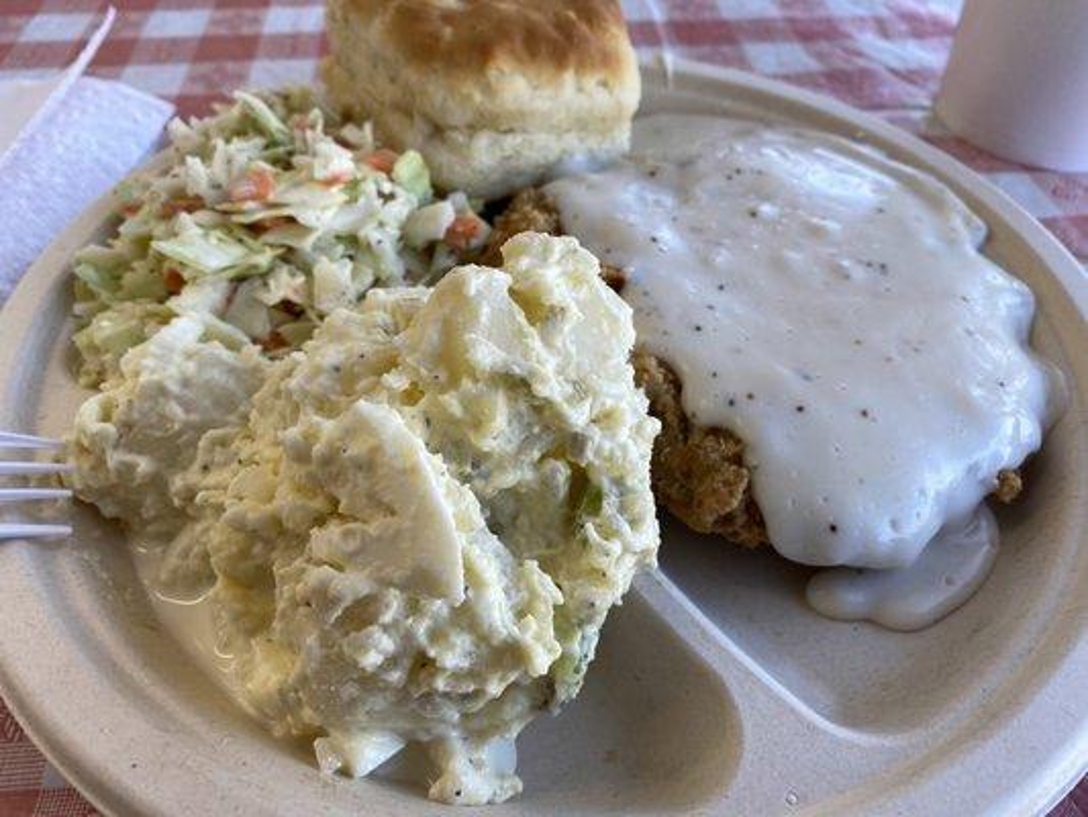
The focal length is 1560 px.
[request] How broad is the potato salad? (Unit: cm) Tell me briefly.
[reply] Best guess: 9.2 centimetres.
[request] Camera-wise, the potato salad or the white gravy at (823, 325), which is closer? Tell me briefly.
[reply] The potato salad.
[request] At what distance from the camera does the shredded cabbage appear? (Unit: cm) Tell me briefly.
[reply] Around 32.7 centimetres.
